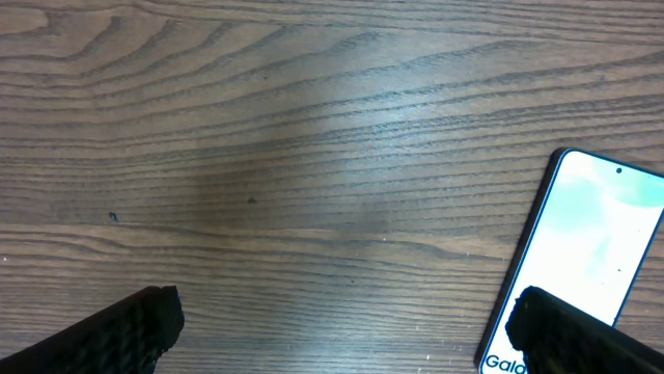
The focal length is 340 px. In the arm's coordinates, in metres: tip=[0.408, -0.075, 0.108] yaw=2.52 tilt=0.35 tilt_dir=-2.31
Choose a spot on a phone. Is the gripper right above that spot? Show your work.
Phone: pixel (593, 221)
Where the gripper would land: (323, 221)
Offset right in the picture ≈ 0.167 m
Offset up in the picture ≈ 0.003 m
Picture right, in the arm's axes = (cos(yaw), sin(yaw)) = (cos(2.52), sin(2.52)) = (-0.813, 0.582)
Picture up, in the arm's axes = (-sin(yaw), cos(yaw)) = (-0.582, -0.813)
Move = offset right × picture right + offset up × picture up = 0.167 × (-0.813, 0.582) + 0.003 × (-0.582, -0.813) = (-0.138, 0.095) m
New position = tip + move = (0.408, -0.075) + (-0.138, 0.095) = (0.270, 0.020) m
Distance to move = √((-0.138)² + 0.095²) = 0.168 m
Lined up (within 0.02 m)? 0.168 ≥ 0.02, so no
